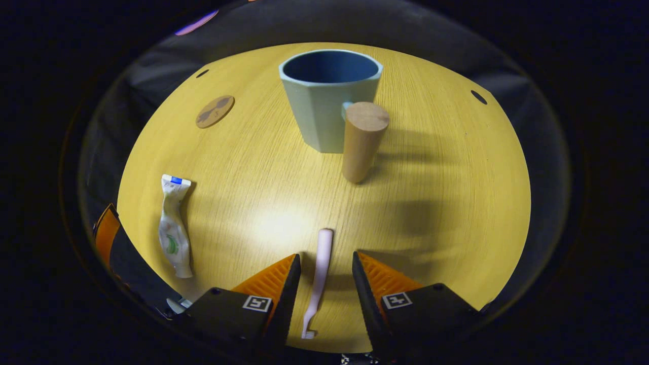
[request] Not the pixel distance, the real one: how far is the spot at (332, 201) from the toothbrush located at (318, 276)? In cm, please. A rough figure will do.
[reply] 8 cm
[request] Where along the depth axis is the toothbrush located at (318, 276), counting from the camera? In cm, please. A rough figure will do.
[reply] 13 cm
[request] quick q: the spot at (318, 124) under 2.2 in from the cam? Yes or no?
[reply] No
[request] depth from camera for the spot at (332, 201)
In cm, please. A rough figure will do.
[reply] 16 cm
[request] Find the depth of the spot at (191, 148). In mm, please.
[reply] 189 mm
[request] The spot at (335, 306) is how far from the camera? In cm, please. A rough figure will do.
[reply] 13 cm
